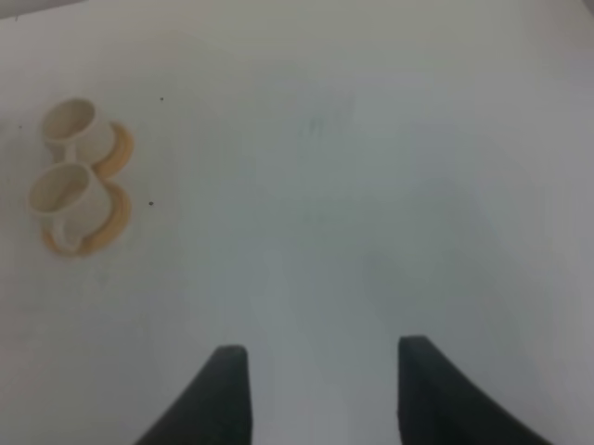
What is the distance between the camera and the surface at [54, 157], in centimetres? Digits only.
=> 50.7
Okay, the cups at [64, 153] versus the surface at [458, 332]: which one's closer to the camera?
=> surface at [458, 332]
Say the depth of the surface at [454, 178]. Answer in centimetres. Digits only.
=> 46.1
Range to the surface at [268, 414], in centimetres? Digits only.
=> 37.3
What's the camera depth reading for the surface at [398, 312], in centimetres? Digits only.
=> 40.0
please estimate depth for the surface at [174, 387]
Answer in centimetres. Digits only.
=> 39.6
